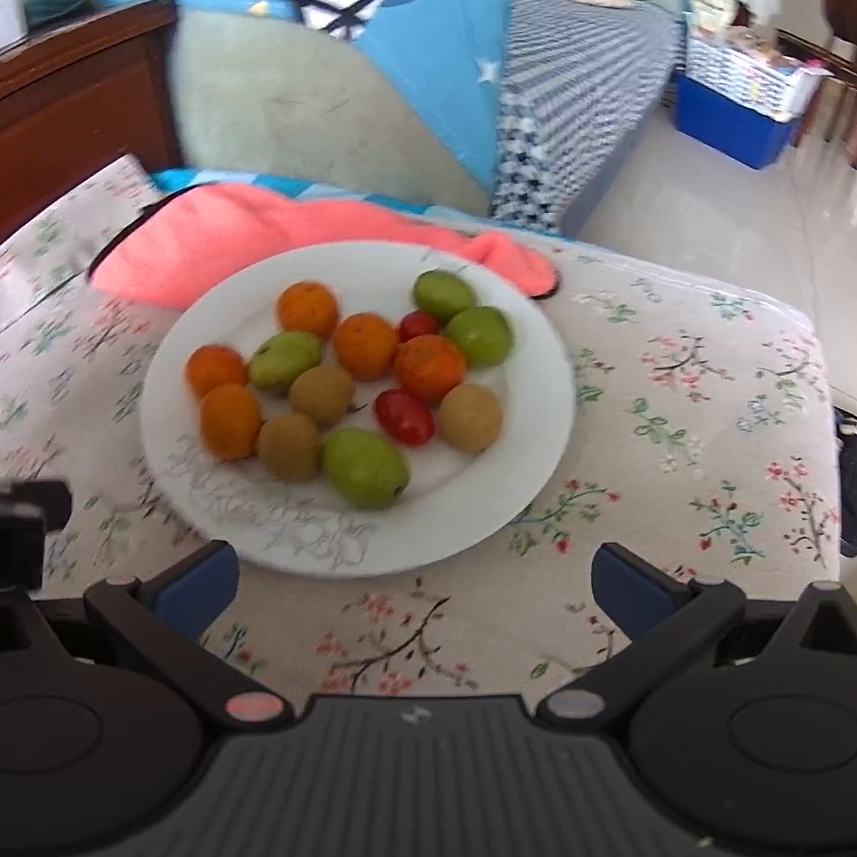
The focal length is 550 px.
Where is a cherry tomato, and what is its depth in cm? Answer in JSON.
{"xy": [403, 416], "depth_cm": 23.0}
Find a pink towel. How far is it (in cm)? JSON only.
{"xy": [203, 235], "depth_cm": 32.0}
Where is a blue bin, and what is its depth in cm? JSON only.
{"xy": [741, 132], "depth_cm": 125.8}
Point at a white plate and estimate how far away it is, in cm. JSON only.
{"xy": [297, 528], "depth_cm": 20.6}
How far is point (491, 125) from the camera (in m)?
0.357
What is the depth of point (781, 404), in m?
0.265
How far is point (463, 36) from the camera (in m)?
0.304
